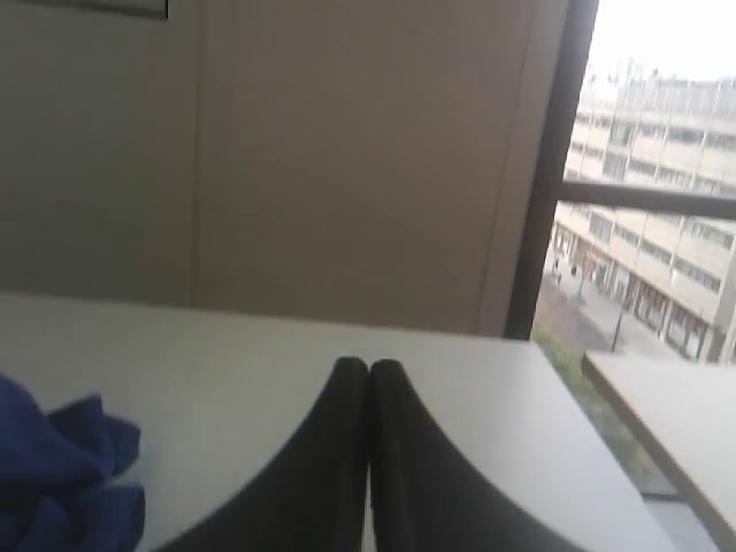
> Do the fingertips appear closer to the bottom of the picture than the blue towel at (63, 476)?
No.
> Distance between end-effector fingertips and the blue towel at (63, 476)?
Around 12.8 inches.
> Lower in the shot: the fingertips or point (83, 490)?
Point (83, 490).
